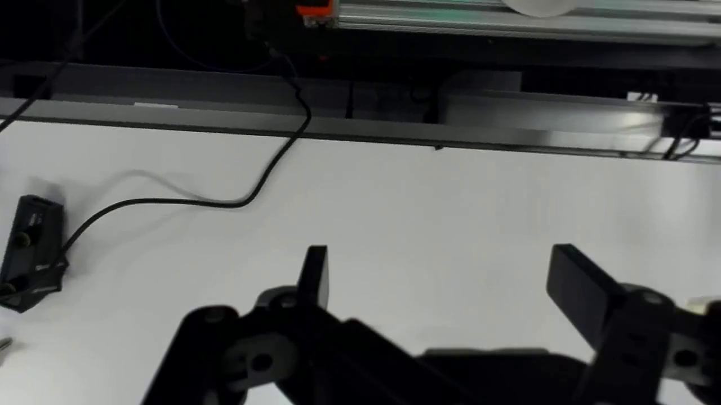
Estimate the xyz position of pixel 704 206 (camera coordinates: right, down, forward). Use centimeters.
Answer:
(44.4, 0.2, 53.9)

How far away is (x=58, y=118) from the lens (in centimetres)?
54.5

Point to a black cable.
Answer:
[242,203]

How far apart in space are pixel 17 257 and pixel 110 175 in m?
0.14

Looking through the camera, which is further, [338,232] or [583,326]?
[338,232]

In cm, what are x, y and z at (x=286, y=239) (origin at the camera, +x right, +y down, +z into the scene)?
(-9.5, 4.3, 51.4)

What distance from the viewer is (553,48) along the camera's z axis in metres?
0.53

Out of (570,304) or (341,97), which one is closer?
(570,304)

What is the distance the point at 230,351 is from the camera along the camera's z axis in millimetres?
102

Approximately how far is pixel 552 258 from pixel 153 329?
0.51 meters

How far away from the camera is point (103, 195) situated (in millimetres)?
521

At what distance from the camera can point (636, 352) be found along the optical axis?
0.285ft

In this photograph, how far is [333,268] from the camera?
0.52 meters

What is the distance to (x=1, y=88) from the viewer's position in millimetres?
837

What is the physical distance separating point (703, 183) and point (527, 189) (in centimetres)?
23.3

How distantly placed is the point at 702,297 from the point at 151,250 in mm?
712

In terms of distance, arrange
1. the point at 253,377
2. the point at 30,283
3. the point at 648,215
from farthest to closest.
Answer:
the point at 648,215
the point at 30,283
the point at 253,377

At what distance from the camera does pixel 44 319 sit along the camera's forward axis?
0.52 metres
